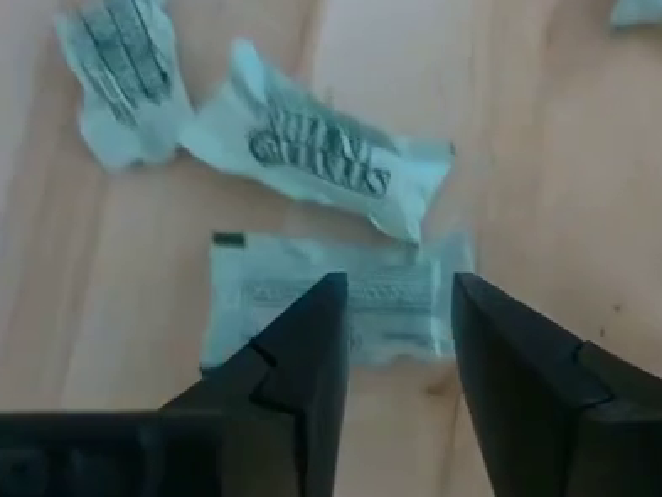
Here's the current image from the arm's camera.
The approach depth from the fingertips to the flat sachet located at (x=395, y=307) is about 0.006 meters.
